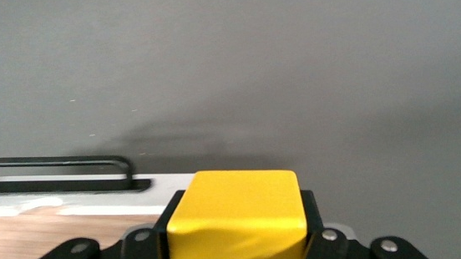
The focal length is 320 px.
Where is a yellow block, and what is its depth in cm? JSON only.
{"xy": [236, 225], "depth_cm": 11.1}
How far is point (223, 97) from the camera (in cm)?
46.2
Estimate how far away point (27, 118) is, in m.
0.47
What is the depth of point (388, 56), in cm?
45.0
